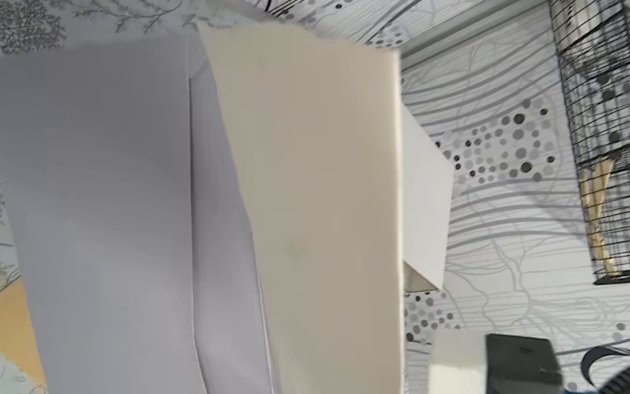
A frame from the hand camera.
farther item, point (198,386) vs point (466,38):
point (466,38)
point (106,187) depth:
0.19 m
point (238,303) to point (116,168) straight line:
0.07 m
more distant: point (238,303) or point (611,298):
point (611,298)
